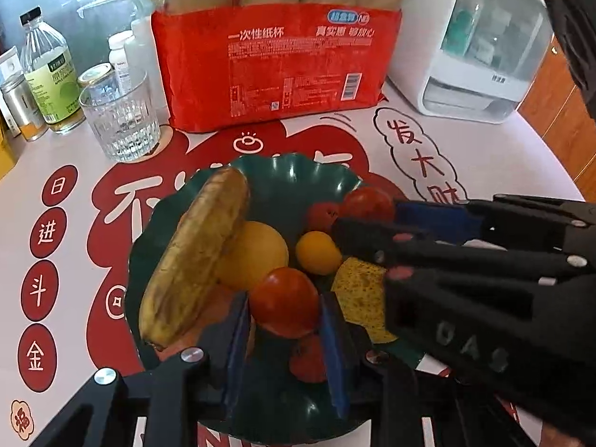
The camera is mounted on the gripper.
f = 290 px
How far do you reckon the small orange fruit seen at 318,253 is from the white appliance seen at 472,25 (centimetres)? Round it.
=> It's about 38cm.
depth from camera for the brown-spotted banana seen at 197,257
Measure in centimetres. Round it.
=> Looks like 14cm.
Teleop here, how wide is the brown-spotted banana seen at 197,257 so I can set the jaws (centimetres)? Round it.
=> Maybe 3cm.
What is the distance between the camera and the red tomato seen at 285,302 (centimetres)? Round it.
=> Roughly 11cm from the viewpoint.
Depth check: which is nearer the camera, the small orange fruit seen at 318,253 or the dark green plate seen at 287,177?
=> The small orange fruit is closest.
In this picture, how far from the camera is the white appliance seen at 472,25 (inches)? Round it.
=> The depth is 10in.
